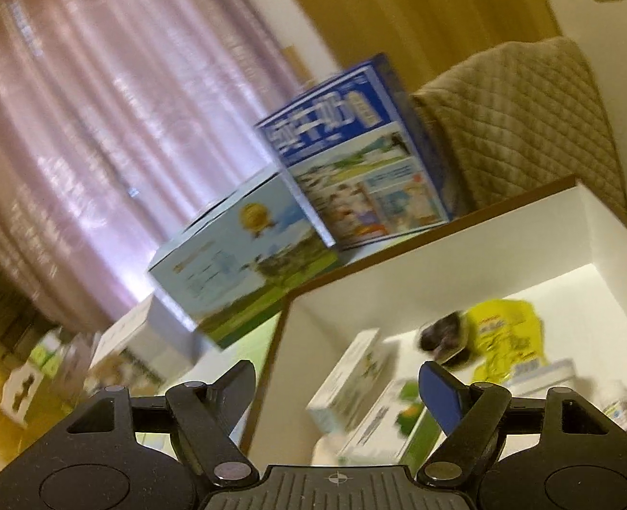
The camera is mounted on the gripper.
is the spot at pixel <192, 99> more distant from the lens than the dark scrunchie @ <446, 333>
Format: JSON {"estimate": true}
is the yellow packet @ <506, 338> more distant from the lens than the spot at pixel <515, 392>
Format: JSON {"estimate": true}
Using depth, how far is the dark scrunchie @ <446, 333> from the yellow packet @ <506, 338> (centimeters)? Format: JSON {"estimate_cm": 6.1}
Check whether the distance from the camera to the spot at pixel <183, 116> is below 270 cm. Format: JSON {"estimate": true}
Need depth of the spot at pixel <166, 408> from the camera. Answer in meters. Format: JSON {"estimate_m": 0.081}
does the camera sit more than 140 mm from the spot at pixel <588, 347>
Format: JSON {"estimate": true}
